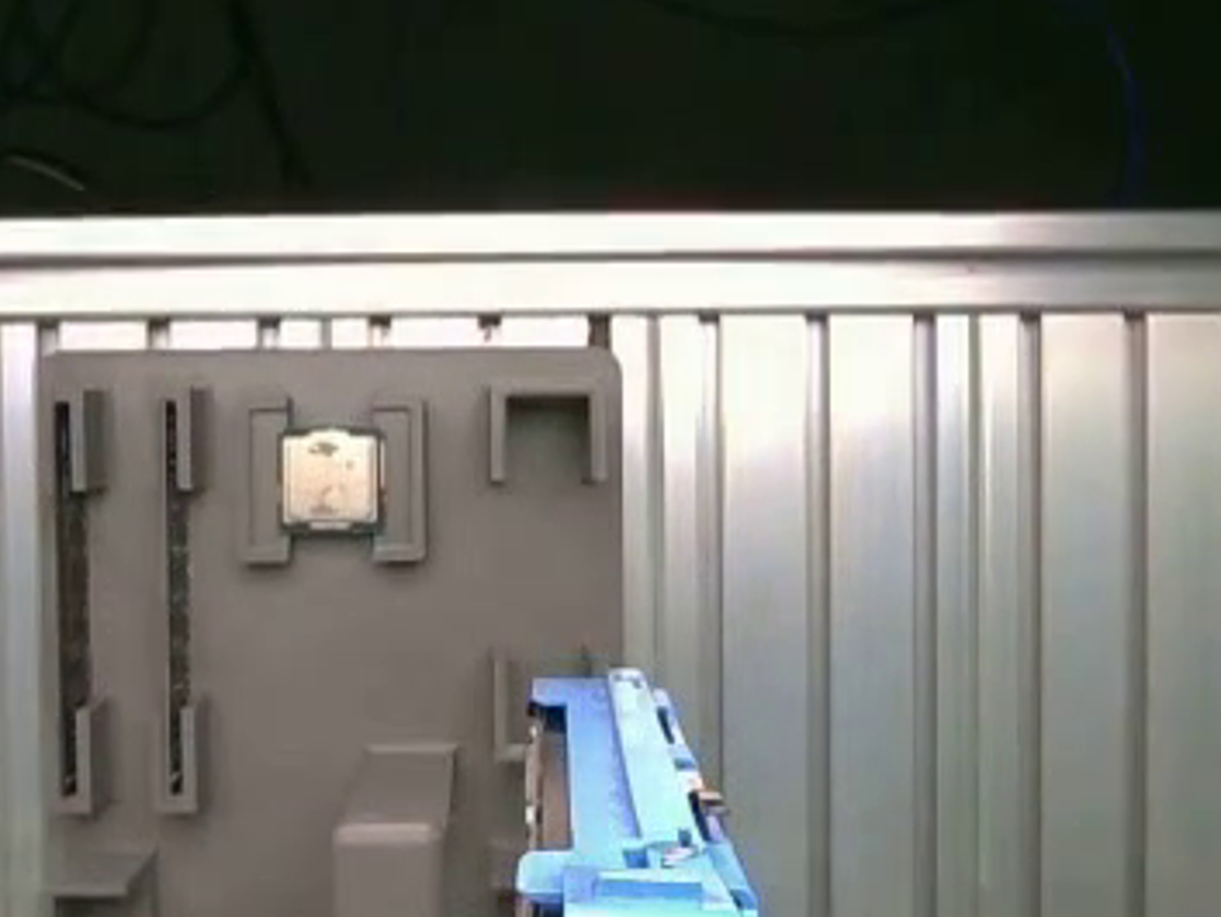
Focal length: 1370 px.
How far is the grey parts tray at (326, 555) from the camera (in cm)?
47.7
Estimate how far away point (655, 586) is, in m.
0.50
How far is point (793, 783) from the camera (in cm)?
50.5
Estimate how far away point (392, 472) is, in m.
0.48
